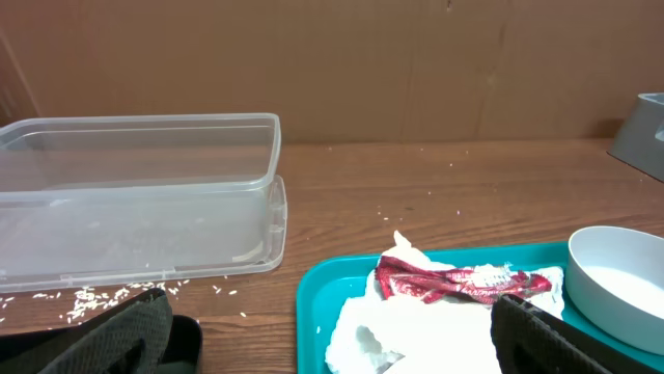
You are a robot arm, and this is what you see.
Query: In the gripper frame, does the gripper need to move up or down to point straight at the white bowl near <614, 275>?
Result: Down.
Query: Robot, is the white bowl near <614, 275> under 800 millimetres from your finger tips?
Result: Yes.
